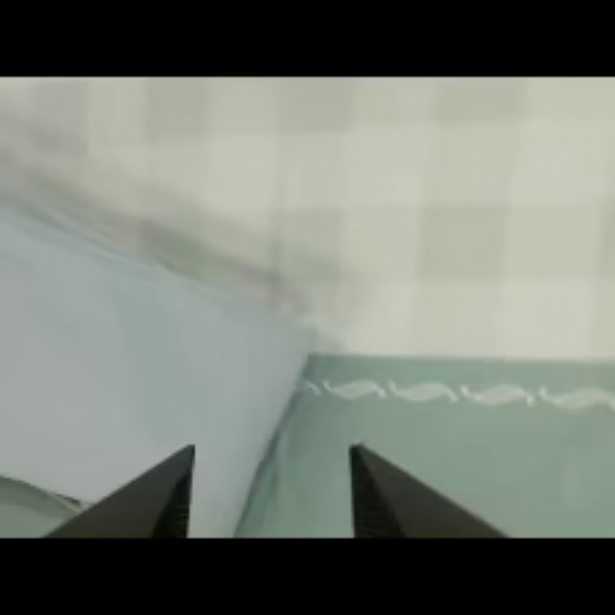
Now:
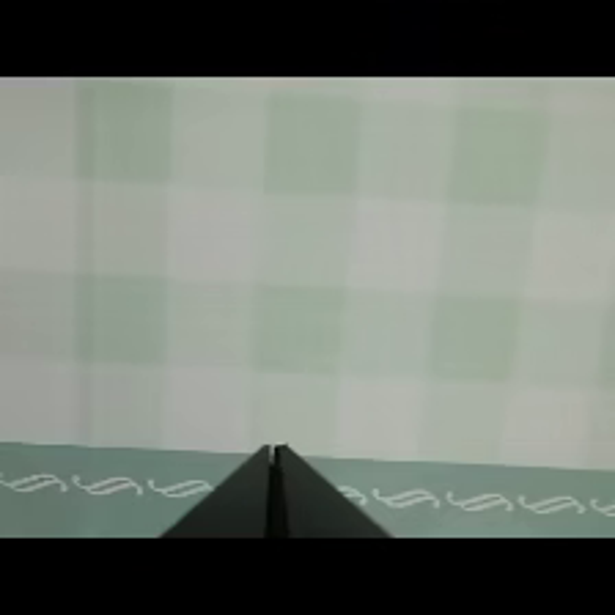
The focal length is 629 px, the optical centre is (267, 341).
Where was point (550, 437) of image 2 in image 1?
out of view
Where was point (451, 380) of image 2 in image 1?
out of view
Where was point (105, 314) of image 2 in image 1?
[304, 236]
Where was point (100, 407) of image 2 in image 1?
[298, 319]
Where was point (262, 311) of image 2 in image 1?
[443, 228]
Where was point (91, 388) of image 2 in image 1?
[292, 302]
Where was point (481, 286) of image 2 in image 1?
out of view
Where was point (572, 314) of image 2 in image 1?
out of view
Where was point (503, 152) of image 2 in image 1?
out of view
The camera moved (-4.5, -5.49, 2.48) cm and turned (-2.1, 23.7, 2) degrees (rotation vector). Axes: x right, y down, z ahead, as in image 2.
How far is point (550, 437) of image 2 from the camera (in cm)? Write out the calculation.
Match in image 1: out of view, so can't triangulate
Depth by eye ≈ 31.1 cm
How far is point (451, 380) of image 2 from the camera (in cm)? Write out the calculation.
Match in image 1: out of view, so can't triangulate
Depth by eye ≈ 30.3 cm
